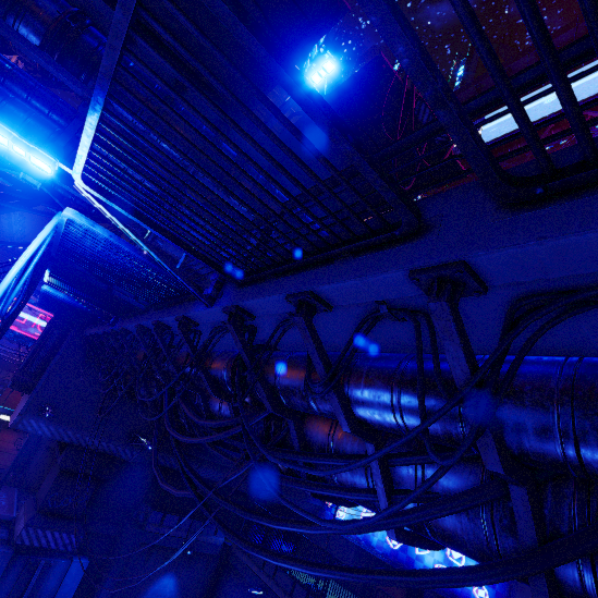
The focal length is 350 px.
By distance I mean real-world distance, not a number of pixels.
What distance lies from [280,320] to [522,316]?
297 centimetres

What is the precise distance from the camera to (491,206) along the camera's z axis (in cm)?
227

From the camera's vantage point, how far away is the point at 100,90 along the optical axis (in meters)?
2.41

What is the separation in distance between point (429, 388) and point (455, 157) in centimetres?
202

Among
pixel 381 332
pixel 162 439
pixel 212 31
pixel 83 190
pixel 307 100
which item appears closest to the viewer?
pixel 307 100

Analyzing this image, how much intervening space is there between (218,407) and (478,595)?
17726 mm

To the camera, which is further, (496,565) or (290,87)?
(496,565)

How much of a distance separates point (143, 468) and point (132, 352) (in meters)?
13.8

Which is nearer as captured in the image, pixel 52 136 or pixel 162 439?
pixel 52 136

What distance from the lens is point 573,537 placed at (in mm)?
2660

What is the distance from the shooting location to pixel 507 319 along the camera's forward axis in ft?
8.05

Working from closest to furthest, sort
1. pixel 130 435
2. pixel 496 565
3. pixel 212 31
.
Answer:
pixel 496 565
pixel 212 31
pixel 130 435

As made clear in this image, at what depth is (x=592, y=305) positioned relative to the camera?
2231mm

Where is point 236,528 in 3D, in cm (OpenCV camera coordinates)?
(-427, 1573, 2353)

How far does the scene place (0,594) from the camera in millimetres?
14459

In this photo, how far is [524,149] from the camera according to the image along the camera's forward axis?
253cm

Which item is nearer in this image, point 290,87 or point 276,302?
point 290,87

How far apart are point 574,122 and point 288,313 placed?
3.24 m

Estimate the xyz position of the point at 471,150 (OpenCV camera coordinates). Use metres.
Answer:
(0.92, -0.79, 1.89)

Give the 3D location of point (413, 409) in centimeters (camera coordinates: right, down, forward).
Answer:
(105, 101, 322)

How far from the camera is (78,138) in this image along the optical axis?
8904 millimetres

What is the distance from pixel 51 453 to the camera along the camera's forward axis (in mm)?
31217

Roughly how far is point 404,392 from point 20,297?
608 centimetres
